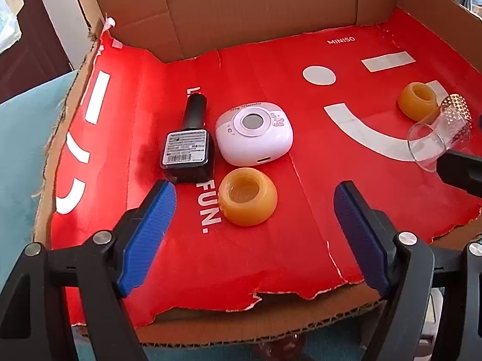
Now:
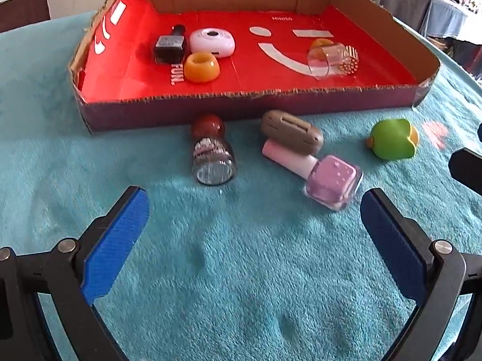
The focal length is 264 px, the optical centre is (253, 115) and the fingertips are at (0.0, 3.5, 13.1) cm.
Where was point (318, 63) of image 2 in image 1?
[419, 134]
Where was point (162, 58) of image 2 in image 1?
[178, 177]
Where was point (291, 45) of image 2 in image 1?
[370, 97]
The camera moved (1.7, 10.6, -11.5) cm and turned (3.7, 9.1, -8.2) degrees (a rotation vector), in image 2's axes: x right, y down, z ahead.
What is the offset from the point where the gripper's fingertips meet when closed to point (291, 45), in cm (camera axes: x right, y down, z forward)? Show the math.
Same point in image 1: (370, 97)
Lens distortion: small
With the camera's turn undone = (370, 97) rotated by (-3.7, -9.1, 8.2) degrees = (323, 128)
Disparity in y = 128 - 45 = 83 px
Pixels from centre = 128 - 115 = 13 px
Depth = (focal length * move down - pixels from centre * move ahead) / disparity = (264 * 10.6 - 13 * (-11.5)) / 83 = (2798.4 - (-149.5)) / 83 = 2947.9 / 83 = 35.5 cm
Right of the camera: about 5.4 cm
Down from the camera: about -9.8 cm
Offset = (right, down, depth) - fingertips = (5.4, -9.8, 35.5) - (0.0, 3.5, 13.1) = (5.4, -13.3, 22.4) cm
Would closing now pinch that exact spot? no
